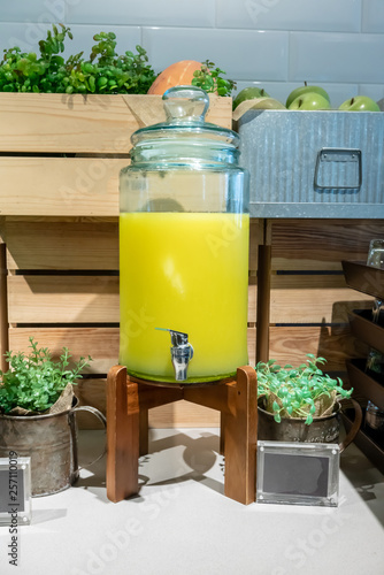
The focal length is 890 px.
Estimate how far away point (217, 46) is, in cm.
158.3
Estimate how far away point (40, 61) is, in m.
1.237
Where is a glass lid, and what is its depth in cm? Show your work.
Position in the image: (186, 120)
Opposite edges: (137, 130), (238, 136)
Size in pixels = sqrt((238 - 137)^2 + (136 - 130)^2) = 101 px
Actual size ≈ 12.6 cm
Depth = focal length * actual size / size in pixels = 890 * 12.6 / 101 = 111.0 cm
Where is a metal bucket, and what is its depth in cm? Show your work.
Position in the image: (306, 431)
Opposite edges: (258, 428), (359, 427)
Size in pixels = sqrt((359 - 258)^2 + (428 - 427)^2) = 101 px
Actual size ≈ 12.8 cm
Depth = focal length * actual size / size in pixels = 890 * 12.8 / 101 = 112.8 cm
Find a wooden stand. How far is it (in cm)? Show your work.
Position in the image: (156, 395)
Opposite edges: (107, 427), (256, 428)
Size in pixels = sqrt((256 - 107)^2 + (428 - 427)^2) = 149 px
Actual size ≈ 18.7 cm
Depth = focal length * actual size / size in pixels = 890 * 18.7 / 149 = 111.7 cm
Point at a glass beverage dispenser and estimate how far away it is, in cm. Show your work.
Position in the image: (184, 247)
Opposite edges: (182, 381), (184, 86)
Size in pixels = sqrt((184 - 182)^2 + (381 - 86)^2) = 295 px
Actual size ≈ 36.0 cm
Depth = focal length * actual size / size in pixels = 890 * 36.0 / 295 = 108.6 cm
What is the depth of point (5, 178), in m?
1.208
